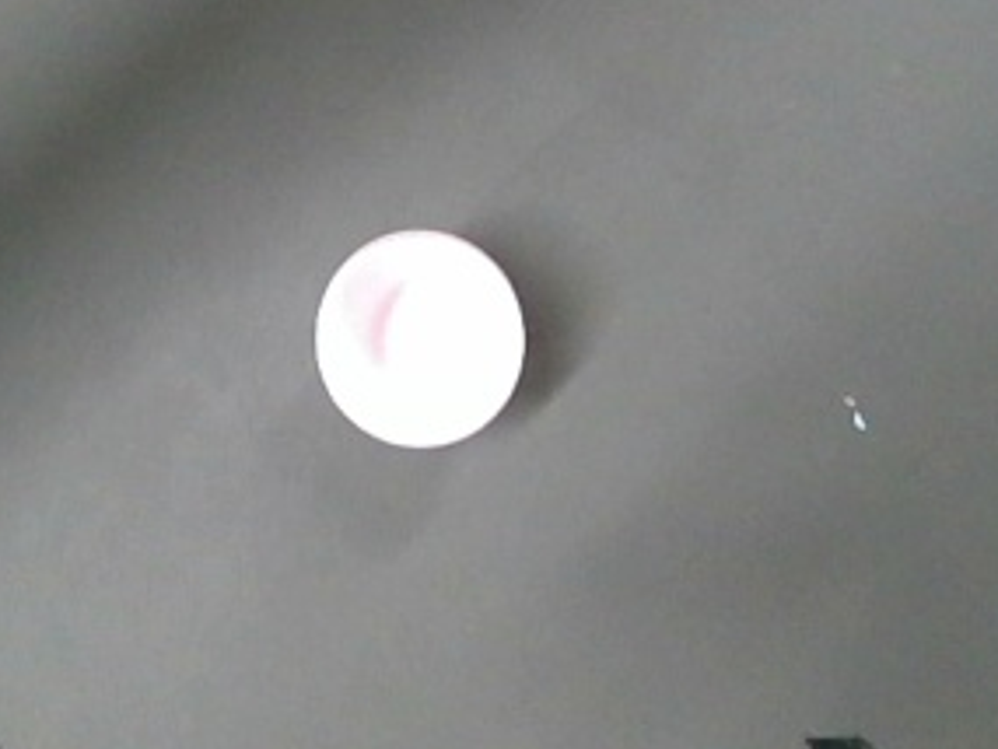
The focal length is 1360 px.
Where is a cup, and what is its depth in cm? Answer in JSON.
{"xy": [418, 337], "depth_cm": 53.5}
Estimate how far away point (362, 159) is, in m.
0.580
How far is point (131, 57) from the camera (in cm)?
58.2
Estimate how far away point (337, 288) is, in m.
0.502
